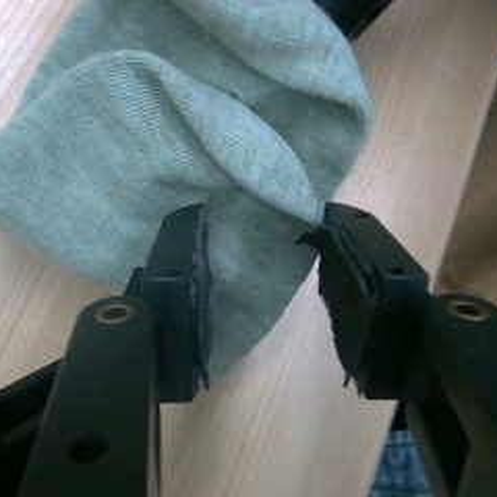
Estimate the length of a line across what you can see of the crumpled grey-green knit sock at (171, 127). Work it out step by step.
Physical span ≈ 6.8 cm
Edges: (50, 48), (315, 222)
Span in the image = sqrt((315 - 50)^2 + (222 - 48)^2) = 317 px
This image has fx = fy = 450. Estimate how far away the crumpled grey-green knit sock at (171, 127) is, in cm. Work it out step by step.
Depth = focal length * physical span / span in the image = 450 * 6.8 / 317 = 9.7 cm
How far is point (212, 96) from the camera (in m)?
0.090
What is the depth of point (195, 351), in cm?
7.9
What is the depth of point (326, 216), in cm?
10.0
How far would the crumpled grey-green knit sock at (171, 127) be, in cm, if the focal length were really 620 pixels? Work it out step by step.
Depth = focal length * physical span / span in the image = 620 * 6.8 / 317 = 13.3 cm
